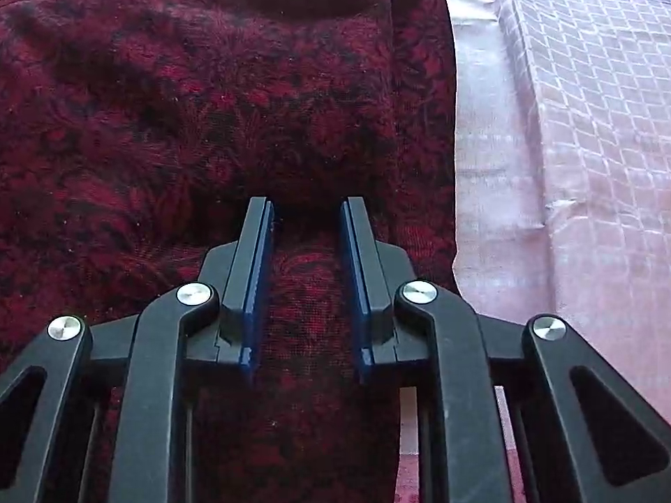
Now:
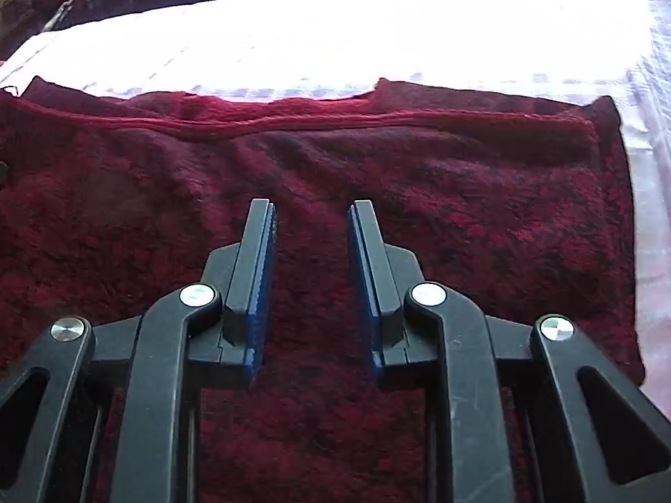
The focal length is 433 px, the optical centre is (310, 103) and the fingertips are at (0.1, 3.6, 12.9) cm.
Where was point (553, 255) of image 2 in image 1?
[296, 132]
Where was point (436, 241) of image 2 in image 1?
[143, 99]
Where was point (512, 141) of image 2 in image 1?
out of view
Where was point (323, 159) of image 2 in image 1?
[49, 19]
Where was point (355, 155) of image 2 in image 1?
[80, 11]
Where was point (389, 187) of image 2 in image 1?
[103, 38]
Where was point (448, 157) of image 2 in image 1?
[180, 4]
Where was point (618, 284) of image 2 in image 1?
[406, 173]
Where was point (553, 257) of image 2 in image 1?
[296, 135]
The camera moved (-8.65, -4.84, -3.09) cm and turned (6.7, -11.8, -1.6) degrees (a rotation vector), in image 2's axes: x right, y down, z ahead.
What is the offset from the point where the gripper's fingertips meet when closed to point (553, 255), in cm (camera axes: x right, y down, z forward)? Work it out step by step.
Match in image 1: (296, 132)
Lens distortion: too large to triangulate
Depth by eye ≈ 16.3 cm
Right of the camera ≈ 10.9 cm
Down from the camera ≈ 6.8 cm
From the fingertips = (right, down, depth) − fingertips = (10.9, 6.8, 16.3) − (0.1, 3.6, 12.9) = (10.8, 3.2, 3.4) cm
Would the fingertips close on that exact spot? no
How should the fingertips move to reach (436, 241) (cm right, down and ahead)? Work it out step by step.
Match in image 1: (143, 99)
Lens distortion: too large to triangulate
Depth by eye ≈ 18.4 cm
Right of the camera ≈ 5.8 cm
Down from the camera ≈ 6.3 cm
From the fingertips = (right, down, depth) − fingertips = (5.8, 6.3, 18.4) − (0.1, 3.6, 12.9) = (5.7, 2.7, 5.5) cm
Would the fingertips close on that exact spot? no
